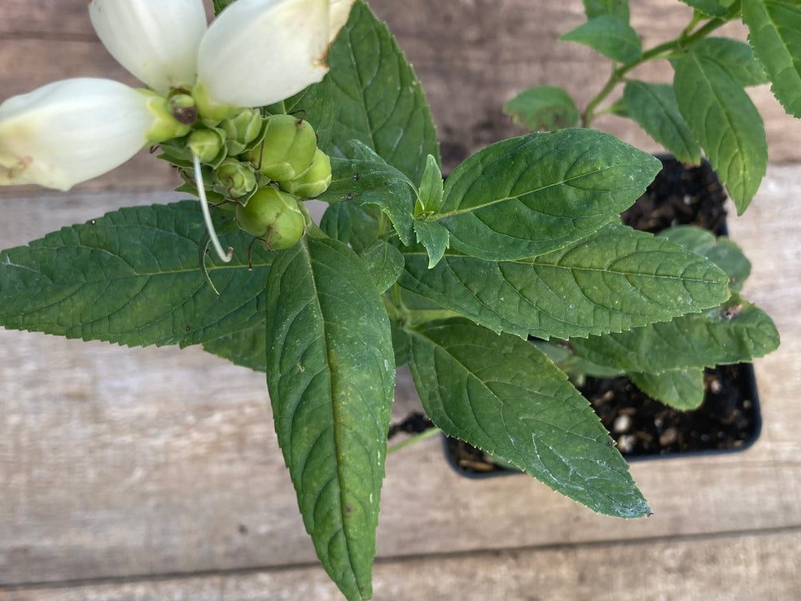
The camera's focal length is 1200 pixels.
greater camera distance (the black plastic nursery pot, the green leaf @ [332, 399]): The black plastic nursery pot
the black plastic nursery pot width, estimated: 9.9 cm
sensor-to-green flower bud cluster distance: 20.1 cm
